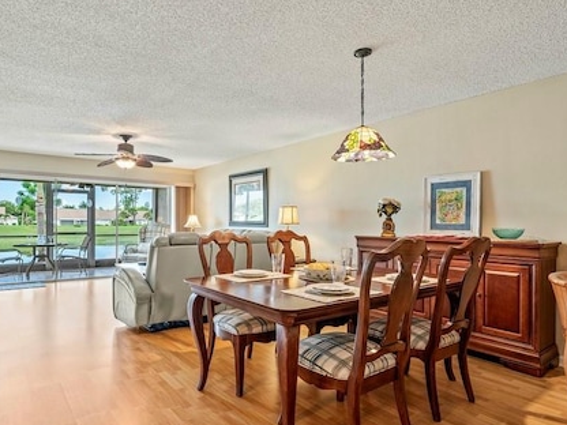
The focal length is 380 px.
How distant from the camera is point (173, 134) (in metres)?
5.18

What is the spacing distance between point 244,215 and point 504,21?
4.96 meters

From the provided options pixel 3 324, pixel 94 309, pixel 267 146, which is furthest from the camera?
pixel 267 146

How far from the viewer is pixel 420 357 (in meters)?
2.26

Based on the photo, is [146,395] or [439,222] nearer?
[146,395]

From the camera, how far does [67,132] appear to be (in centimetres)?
490

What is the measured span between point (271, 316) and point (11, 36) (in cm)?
243

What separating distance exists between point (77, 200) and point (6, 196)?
133 centimetres

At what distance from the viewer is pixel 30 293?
545 cm

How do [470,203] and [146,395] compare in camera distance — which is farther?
[470,203]

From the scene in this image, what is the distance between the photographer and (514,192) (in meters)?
3.67

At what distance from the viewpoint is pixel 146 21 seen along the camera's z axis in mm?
2283

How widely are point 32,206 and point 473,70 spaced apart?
7.96 m

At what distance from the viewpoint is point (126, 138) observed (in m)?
5.09

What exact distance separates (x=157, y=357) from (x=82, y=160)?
5147 mm

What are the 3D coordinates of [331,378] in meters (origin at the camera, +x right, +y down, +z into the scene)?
(0.22, 0.79, 1.83)

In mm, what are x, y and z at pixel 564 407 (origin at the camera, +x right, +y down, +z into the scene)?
(1676, 1192, 2499)

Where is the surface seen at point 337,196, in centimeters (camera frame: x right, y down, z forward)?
(67, -19, 526)

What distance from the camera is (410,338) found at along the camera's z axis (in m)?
2.20

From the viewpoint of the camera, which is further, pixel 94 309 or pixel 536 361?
pixel 94 309

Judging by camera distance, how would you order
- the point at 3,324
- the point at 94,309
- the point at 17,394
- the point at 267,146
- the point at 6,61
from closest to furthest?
the point at 17,394, the point at 6,61, the point at 3,324, the point at 94,309, the point at 267,146

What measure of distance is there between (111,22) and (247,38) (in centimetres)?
86

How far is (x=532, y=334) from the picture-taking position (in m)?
3.08
